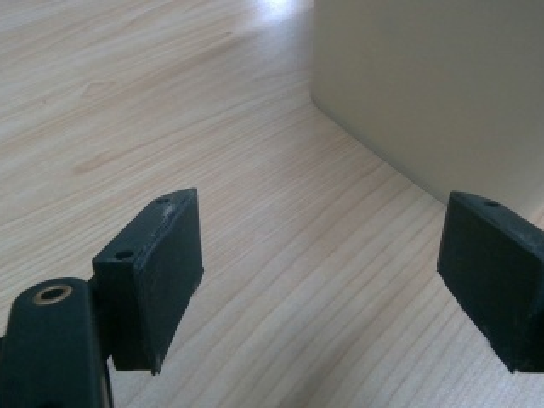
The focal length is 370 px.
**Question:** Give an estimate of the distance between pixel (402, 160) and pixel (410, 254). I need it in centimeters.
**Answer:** approx. 5.0 cm

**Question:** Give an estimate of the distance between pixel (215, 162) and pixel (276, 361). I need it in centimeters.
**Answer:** approx. 10.2 cm

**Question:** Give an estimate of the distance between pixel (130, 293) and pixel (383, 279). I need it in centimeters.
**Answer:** approx. 10.8 cm

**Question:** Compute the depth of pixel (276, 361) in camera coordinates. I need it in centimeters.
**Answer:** approx. 13.1 cm

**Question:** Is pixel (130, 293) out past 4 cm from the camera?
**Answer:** yes

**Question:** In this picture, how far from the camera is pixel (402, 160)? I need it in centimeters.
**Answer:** approx. 18.1 cm

